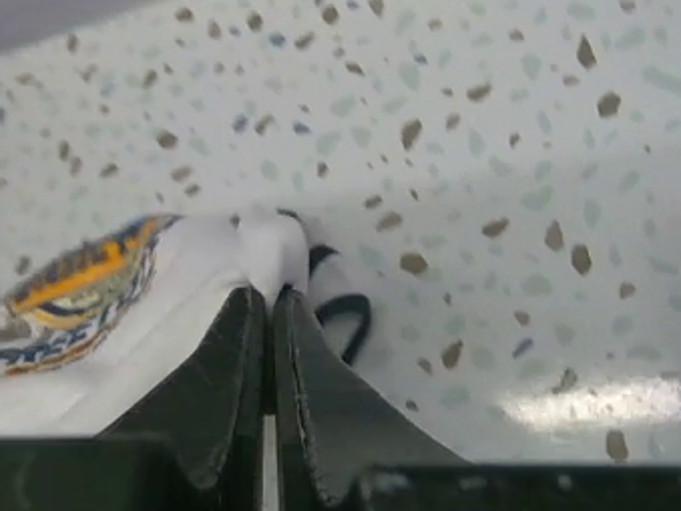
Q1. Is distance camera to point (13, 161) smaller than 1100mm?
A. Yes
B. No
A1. A

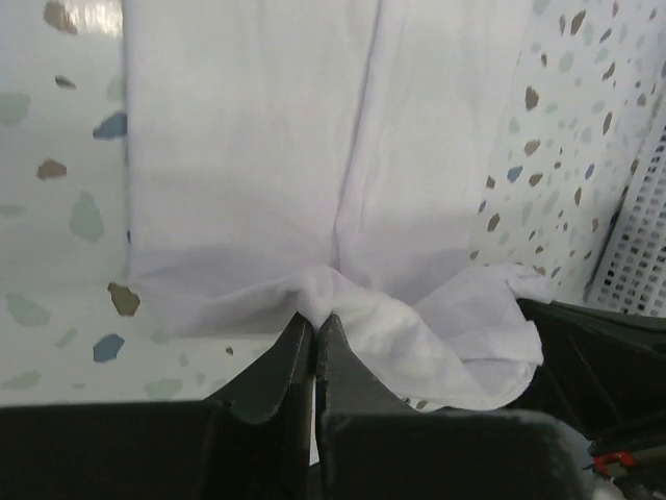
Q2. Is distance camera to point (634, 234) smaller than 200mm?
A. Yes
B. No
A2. B

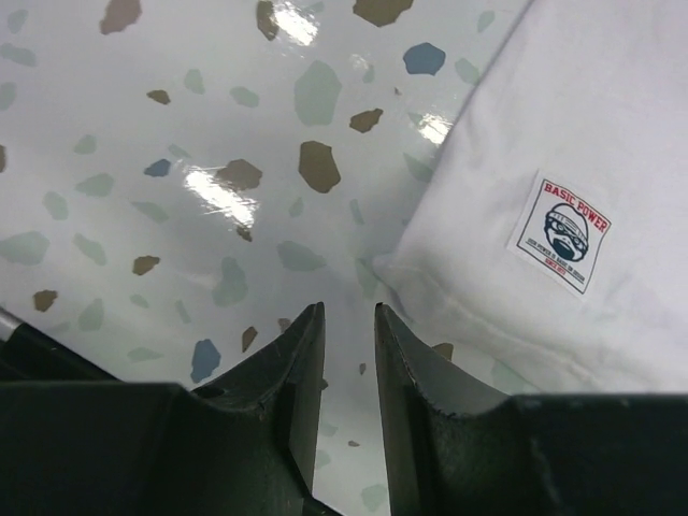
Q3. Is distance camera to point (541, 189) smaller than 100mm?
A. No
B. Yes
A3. A

